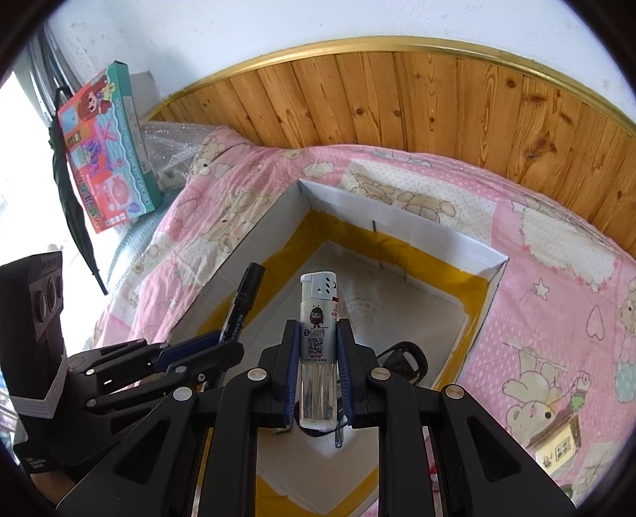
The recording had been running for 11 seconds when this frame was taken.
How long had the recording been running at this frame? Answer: 11 seconds
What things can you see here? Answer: Lighter, black marker, open box, patterned bedding, colourful package, black gripper
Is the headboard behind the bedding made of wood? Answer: Yes, it looks wooden
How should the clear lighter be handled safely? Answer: Gently, away from heat and flames
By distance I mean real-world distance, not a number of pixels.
how far away is the spot at (398, 63) from the spot at (467, 79) Answer: 3.9 in.
